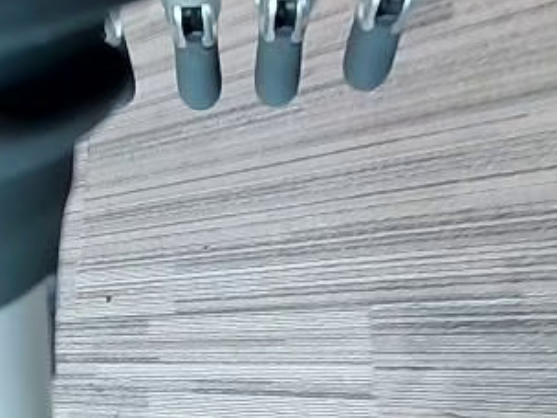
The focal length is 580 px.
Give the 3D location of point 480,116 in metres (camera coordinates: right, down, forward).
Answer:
(0.207, -0.097, 0.668)

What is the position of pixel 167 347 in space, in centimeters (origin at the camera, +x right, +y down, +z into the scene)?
(-14.5, 18.4, 75.4)

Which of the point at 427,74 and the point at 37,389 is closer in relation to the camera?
the point at 37,389

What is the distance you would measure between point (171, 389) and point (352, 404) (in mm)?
232

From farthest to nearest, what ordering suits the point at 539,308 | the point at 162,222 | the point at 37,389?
the point at 162,222 > the point at 539,308 > the point at 37,389

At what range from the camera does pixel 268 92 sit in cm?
19.6

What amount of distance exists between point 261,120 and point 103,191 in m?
0.274

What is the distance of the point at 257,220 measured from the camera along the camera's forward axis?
74.6 cm

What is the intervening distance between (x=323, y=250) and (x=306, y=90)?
0.207 metres

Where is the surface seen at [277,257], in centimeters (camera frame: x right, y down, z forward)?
(-0.2, 6.0, 72.3)

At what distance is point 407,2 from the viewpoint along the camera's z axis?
0.168 m

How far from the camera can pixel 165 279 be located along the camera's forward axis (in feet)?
2.557

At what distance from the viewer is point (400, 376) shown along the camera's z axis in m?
0.640

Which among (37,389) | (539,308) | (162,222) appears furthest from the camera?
(162,222)

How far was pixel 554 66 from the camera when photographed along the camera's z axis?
0.651m

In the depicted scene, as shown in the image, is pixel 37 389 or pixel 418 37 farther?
pixel 418 37

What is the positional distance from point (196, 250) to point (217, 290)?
0.063m

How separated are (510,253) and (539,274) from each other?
3.0cm

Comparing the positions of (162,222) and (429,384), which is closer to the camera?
(429,384)

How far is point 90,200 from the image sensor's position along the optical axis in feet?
2.857

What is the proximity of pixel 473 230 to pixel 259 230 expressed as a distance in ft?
0.784

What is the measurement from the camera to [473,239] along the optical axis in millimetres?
642

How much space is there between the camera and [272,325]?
70.6cm
